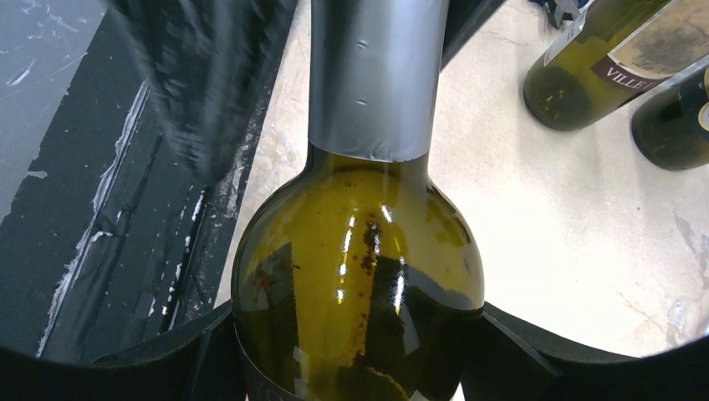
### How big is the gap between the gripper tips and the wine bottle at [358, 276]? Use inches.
Close to 2.8 inches.

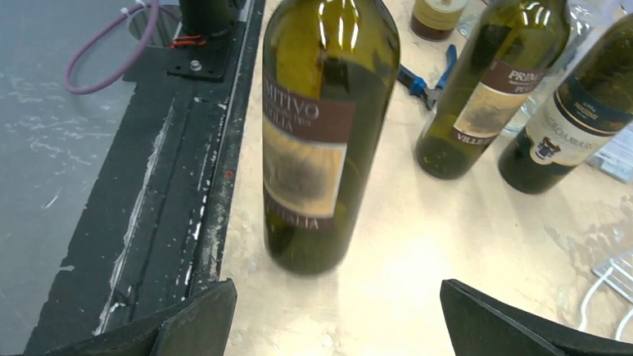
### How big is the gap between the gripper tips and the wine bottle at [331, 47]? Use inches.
Close to 4.4 inches.

